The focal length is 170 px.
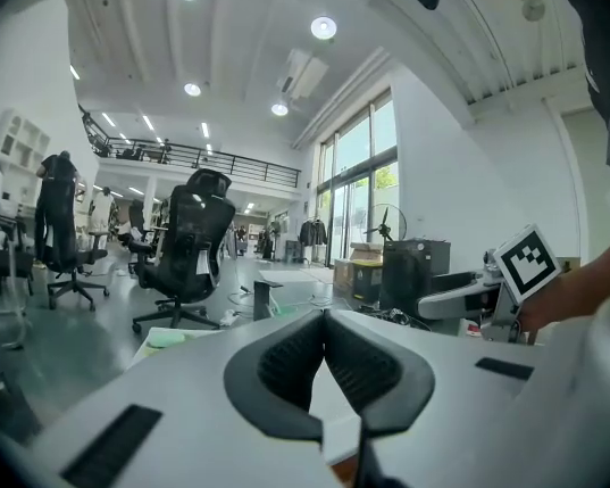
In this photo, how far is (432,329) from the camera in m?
1.430

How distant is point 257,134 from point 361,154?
4636 millimetres

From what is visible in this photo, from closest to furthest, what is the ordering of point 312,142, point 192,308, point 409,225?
point 192,308, point 409,225, point 312,142

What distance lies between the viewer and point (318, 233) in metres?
5.329

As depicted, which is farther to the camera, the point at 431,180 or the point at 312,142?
the point at 312,142

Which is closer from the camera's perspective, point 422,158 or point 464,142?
point 464,142

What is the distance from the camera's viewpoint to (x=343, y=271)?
3.062m

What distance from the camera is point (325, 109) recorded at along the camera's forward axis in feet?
14.755

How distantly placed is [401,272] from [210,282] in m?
1.819

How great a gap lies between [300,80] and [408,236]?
5.287 meters

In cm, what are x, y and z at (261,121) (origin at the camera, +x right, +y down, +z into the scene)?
(-192.4, -508.9, 613.7)

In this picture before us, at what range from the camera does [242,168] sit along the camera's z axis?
20.264 ft

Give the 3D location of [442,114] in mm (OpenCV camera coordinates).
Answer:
(2135, -2017, 1756)

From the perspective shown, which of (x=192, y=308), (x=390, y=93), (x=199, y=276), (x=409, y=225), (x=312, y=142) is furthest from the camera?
(x=312, y=142)

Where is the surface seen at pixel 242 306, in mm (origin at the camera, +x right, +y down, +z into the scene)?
(-718, 720, 1907)

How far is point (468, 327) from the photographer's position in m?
1.073

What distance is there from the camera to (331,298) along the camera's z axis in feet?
8.249

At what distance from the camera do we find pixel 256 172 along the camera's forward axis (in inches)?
251.41

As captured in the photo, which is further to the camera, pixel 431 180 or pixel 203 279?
pixel 431 180

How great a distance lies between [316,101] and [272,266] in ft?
18.687

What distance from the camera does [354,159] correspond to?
173.12 inches

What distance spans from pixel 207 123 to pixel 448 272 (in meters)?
8.323

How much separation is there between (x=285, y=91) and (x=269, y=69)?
4.102ft
